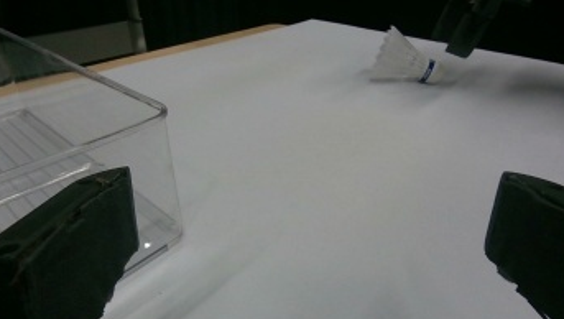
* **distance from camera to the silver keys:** Not in view.
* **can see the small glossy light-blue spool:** No.
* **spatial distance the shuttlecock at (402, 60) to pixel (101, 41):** 157.6cm.
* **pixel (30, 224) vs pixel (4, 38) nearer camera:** Pixel (30, 224).
